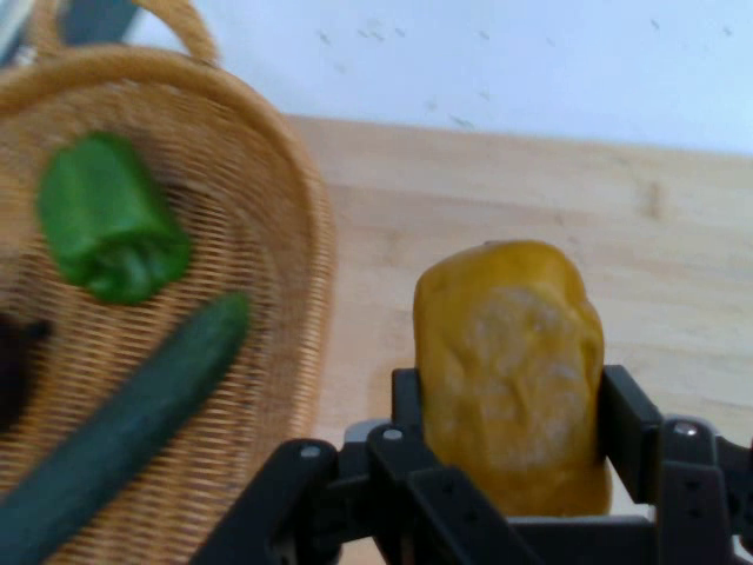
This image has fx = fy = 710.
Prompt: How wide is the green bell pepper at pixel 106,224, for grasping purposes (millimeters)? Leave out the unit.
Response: 63

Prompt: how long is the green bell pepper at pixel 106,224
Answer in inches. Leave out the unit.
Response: 3.5

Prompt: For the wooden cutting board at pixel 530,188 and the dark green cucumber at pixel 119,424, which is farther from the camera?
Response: wooden cutting board

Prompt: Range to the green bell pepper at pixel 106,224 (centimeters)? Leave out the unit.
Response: 36.1

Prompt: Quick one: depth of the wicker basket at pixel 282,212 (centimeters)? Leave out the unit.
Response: 40.4

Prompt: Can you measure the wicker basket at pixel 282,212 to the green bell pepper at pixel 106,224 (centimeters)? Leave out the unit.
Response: 9.4

